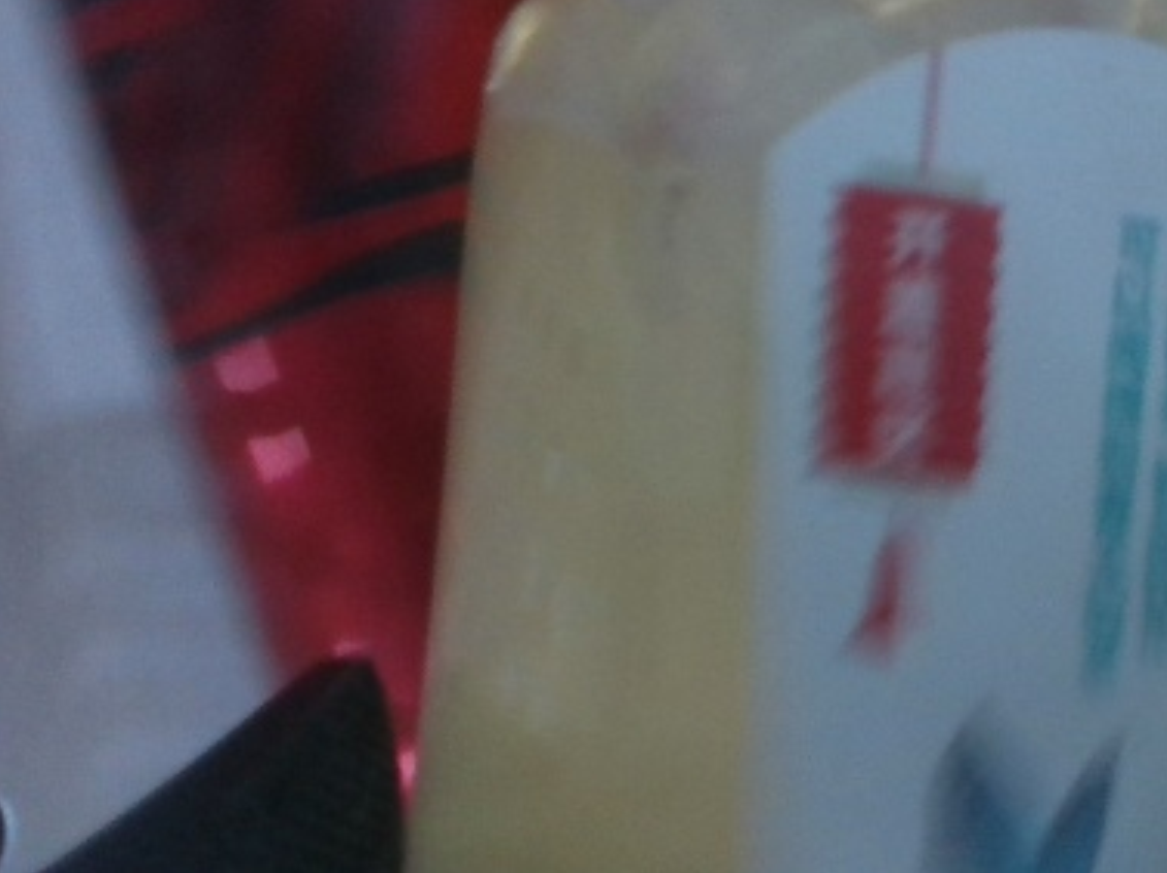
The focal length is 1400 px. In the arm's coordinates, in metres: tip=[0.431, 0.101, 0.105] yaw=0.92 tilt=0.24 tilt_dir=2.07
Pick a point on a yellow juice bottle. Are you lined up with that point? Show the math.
Yellow juice bottle: pixel (852, 459)
Going straight down, the gripper lands at: (836, 758)
Offset right in the picture ≈ -0.001 m
Offset up in the picture ≈ 0.032 m
Picture right, in the arm's axes = (cos(yaw), sin(yaw)) = (cos(0.92), sin(0.92)) = (0.606, 0.796)
Picture up, in the arm's axes = (-sin(yaw), cos(yaw)) = (-0.796, 0.606)
Move = offset right × picture right + offset up × picture up = -0.001 × (0.606, 0.796) + 0.032 × (-0.796, 0.606) = (-0.026, 0.019) m
Goal = tip + move = (0.431, 0.101) + (-0.026, 0.019) = (0.405, 0.120) m
Length of the move = √((-0.026)² + 0.019²) = 0.032 m
Lined up (within 0.02 m)? 0.032 ≥ 0.02, so no
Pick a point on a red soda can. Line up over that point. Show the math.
Red soda can: pixel (295, 181)
Going straight down, the gripper lands at: (836, 758)
Offset right in the picture ≈ -0.057 m
Offset up in the picture ≈ 0.052 m
Picture right, in the arm's axes = (cos(yaw), sin(yaw)) = (cos(0.92), sin(0.92)) = (0.606, 0.796)
Picture up, in the arm's axes = (-sin(yaw), cos(yaw)) = (-0.796, 0.606)
Move = offset right × picture right + offset up × picture up = -0.057 × (0.606, 0.796) + 0.052 × (-0.796, 0.606) = (-0.076, -0.014) m
Goal = tip + move = (0.431, 0.101) + (-0.076, -0.014) = (0.355, 0.087) m
Length of the move = √((-0.076)² + (-0.014)²) = 0.077 m
Lined up already (within 0.02 m)? 0.077 ≥ 0.02, so no
